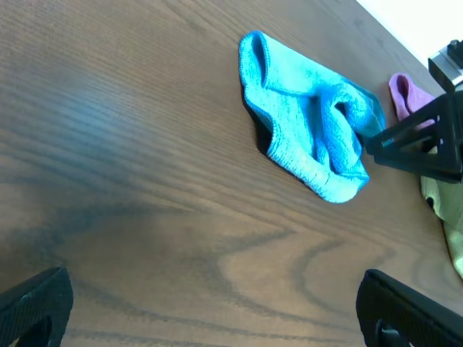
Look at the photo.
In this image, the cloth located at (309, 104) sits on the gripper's right.
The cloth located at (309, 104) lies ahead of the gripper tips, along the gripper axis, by 30 cm.
